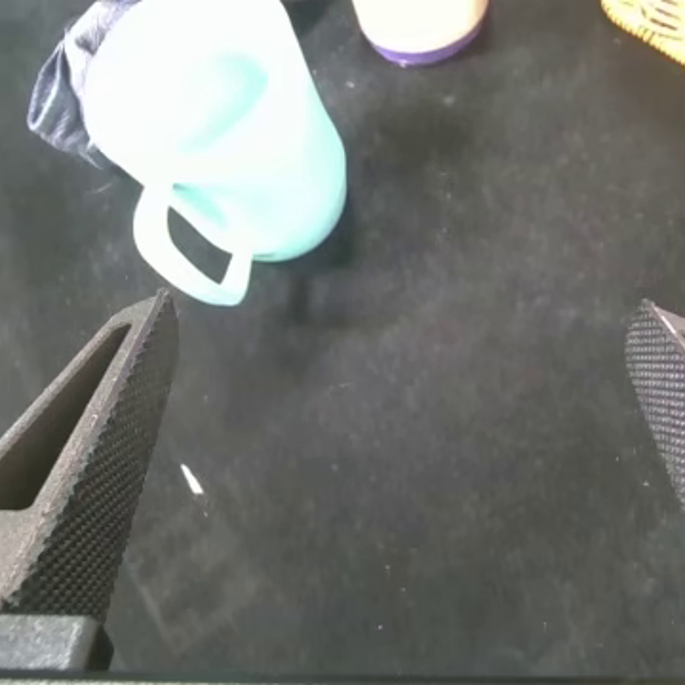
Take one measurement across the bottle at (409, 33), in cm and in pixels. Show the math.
Physical size ≈ 5.3 cm
Endpoints: (364, 33), (476, 33)
Apparent size = 476 − 364 = 112 px
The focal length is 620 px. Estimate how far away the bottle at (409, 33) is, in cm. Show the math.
Depth = focal length × physical size ÷ apparent size = 620 × 5.3 ÷ 112 = 29.3 cm
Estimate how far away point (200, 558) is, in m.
0.257
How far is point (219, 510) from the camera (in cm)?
26.1
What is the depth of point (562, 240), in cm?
25.0
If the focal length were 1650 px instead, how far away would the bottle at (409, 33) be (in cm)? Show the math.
Depth = focal length × physical size ÷ apparent size = 1650 × 5.3 ÷ 112 = 78.1 cm
